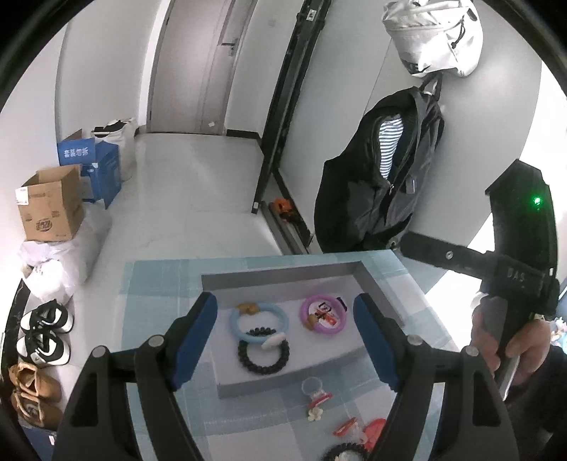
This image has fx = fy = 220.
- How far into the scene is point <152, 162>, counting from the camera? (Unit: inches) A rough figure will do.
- Close to 51 in.
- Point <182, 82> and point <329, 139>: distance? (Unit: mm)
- About 1745 mm, straight-line.
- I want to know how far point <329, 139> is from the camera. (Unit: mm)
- Somewhere near 879 mm.
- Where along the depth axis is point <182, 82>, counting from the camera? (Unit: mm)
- The camera is 1528 mm from point <182, 82>.
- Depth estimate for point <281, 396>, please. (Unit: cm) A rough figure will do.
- It's about 16 cm away.
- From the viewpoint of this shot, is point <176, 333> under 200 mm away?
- yes
